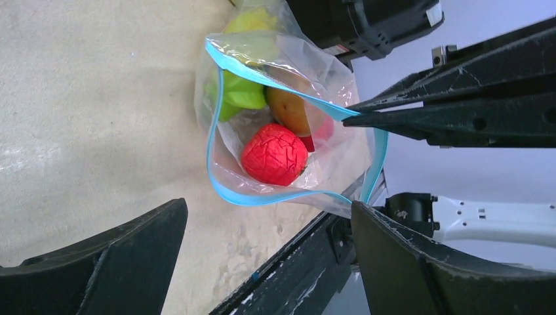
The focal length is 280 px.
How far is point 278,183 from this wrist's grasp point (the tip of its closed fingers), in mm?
145

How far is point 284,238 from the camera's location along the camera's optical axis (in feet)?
1.25

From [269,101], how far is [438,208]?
1.085ft

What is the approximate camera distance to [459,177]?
700 millimetres

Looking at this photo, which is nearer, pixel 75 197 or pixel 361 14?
pixel 75 197

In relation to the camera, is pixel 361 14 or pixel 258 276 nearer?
pixel 258 276

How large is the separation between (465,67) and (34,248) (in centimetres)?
27.5

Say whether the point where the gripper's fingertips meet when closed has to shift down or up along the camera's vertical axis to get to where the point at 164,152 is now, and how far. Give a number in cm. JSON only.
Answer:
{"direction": "up", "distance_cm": 3.0}

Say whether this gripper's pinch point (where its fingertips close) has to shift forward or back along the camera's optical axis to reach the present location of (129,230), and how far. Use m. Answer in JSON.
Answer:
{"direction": "back", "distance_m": 0.051}

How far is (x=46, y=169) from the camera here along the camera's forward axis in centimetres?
17.4

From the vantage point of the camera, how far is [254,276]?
321 millimetres

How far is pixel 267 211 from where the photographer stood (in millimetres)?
355

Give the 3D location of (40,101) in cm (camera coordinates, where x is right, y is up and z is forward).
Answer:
(-15.2, 3.6, 17.7)

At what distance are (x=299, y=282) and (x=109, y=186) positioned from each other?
0.911 feet

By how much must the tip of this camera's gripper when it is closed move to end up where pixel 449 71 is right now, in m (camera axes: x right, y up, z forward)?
(0.108, 0.077, 0.021)

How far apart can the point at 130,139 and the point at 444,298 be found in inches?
8.93

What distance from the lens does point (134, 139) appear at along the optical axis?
0.737 ft

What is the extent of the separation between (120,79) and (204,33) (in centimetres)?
11.7

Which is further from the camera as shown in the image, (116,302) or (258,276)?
(258,276)

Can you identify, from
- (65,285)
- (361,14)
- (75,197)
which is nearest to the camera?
(65,285)

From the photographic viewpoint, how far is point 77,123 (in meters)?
0.19

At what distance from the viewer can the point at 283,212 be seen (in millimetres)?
383

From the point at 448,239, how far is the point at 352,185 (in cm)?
21.2

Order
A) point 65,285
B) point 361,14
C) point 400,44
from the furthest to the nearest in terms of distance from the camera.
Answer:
point 400,44 → point 361,14 → point 65,285

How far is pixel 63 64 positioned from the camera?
189 mm

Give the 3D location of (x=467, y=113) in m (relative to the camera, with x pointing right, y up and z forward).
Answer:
(0.109, 0.026, 0.165)

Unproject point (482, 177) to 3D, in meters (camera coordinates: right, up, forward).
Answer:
(0.483, -0.045, 0.673)
